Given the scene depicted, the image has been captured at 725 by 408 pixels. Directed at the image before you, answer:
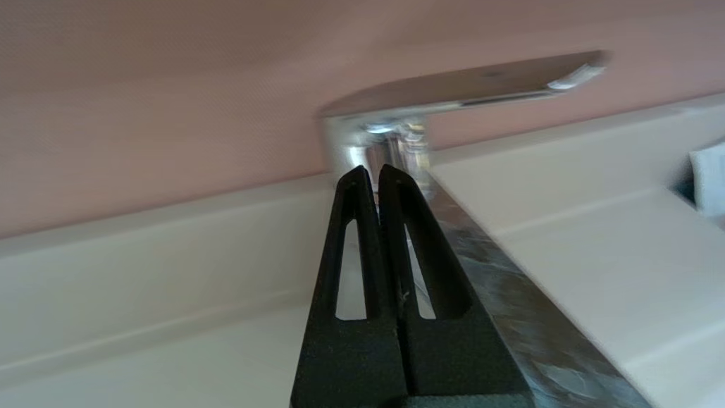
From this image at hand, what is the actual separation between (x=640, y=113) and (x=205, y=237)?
0.338 m

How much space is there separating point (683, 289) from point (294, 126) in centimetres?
29.8

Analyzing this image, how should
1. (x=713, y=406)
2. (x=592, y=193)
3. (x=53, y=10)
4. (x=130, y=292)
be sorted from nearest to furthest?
1. (x=53, y=10)
2. (x=130, y=292)
3. (x=713, y=406)
4. (x=592, y=193)

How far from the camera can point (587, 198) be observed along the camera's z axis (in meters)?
0.390

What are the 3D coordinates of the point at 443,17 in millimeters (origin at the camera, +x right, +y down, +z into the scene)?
(45, -104, 257)

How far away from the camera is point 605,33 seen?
0.309m

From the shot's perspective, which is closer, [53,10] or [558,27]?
[53,10]

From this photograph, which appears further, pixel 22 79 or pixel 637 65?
pixel 637 65

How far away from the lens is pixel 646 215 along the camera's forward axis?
397 millimetres

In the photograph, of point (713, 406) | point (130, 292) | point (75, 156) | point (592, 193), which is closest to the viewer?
point (75, 156)

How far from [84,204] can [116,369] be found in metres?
0.108

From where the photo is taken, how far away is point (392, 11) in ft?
0.797

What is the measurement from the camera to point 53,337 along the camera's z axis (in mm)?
273

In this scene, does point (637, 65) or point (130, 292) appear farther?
point (637, 65)

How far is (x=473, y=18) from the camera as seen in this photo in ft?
0.867

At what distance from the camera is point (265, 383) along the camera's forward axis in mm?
273

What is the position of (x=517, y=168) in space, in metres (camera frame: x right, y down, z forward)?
(0.112, -0.026, 0.339)

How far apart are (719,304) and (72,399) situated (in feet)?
1.402

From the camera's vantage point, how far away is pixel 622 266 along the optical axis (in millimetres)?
353

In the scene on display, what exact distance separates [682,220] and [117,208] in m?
0.431

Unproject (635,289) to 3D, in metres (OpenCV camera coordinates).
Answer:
(0.193, 0.061, 0.336)

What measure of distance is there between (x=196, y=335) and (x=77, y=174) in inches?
5.02

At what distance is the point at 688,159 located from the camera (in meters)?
0.410
